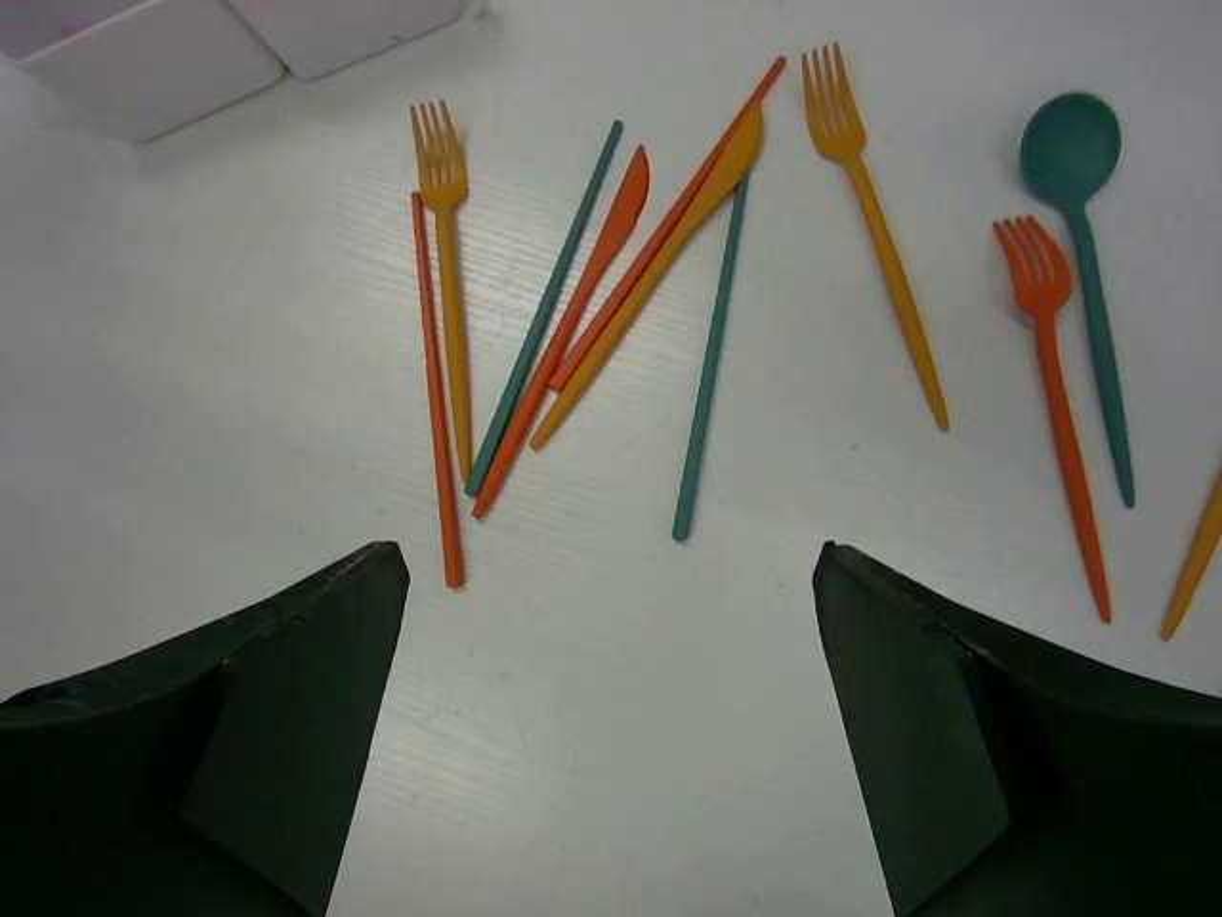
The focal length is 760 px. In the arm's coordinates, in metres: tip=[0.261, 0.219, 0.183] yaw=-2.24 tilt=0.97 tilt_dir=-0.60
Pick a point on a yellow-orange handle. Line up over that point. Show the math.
Yellow-orange handle: pixel (888, 258)
Going straight down, the gripper lands at: (654, 551)
Offset right in the picture ≈ 0.105 m
Offset up in the picture ≈ 0.127 m
Picture right, in the arm's axes = (cos(yaw), sin(yaw)) = (cos(-2.24), sin(-2.24)) = (-0.620, -0.784)
Picture up, in the arm's axes = (-sin(yaw), cos(yaw)) = (0.784, -0.620)
Move = offset right × picture right + offset up × picture up = 0.105 × (-0.620, -0.784) + 0.127 × (0.784, -0.620) = (0.034, -0.161) m
Goal = tip + move = (0.261, 0.219) + (0.034, -0.161) = (0.295, 0.058) m
Length of the move = √(0.034² + (-0.161)²) = 0.165 m
Lined up before moving (within 0.02 m)? 0.165 ≥ 0.02, so no
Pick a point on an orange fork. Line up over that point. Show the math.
Orange fork: pixel (1037, 262)
Going straight down, the gripper lands at: (654, 551)
Offset right in the picture ≈ 0.165 m
Offset up in the picture ≈ 0.122 m
Picture right, in the arm's axes = (cos(yaw), sin(yaw)) = (cos(-2.24), sin(-2.24)) = (-0.620, -0.784)
Picture up, in the arm's axes = (-sin(yaw), cos(yaw)) = (0.784, -0.620)
Move = offset right × picture right + offset up × picture up = 0.165 × (-0.620, -0.784) + 0.122 × (0.784, -0.620) = (-0.007, -0.205) m
Goal = tip + move = (0.261, 0.219) + (-0.007, -0.205) = (0.254, 0.014) m
Length of the move = √((-0.007)² + (-0.205)²) = 0.205 m
Lined up before moving (within 0.02 m)? 0.205 ≥ 0.02, so no
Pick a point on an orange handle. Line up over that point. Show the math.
Orange handle: pixel (1045, 335)
Going straight down, the gripper lands at: (654, 551)
Offset right in the picture ≈ 0.167 m
Offset up in the picture ≈ 0.092 m
Picture right, in the arm's axes = (cos(yaw), sin(yaw)) = (cos(-2.24), sin(-2.24)) = (-0.620, -0.784)
Picture up, in the arm's axes = (-sin(yaw), cos(yaw)) = (0.784, -0.620)
Move = offset right × picture right + offset up × picture up = 0.167 × (-0.620, -0.784) + 0.092 × (0.784, -0.620) = (-0.031, -0.188) m
Goal = tip + move = (0.261, 0.219) + (-0.031, -0.188) = (0.230, 0.031) m
Length of the move = √((-0.031)² + (-0.188)²) = 0.191 m
Lined up before moving (within 0.02 m)? 0.191 ≥ 0.02, so no
